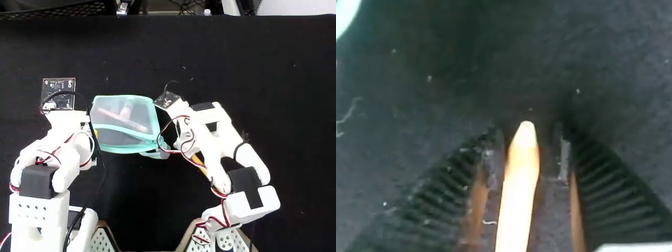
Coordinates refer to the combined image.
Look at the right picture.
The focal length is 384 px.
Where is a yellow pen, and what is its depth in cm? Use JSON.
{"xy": [513, 221], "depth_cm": 13.0}
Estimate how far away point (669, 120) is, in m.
0.116
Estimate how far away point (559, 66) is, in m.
0.109
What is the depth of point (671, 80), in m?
0.109
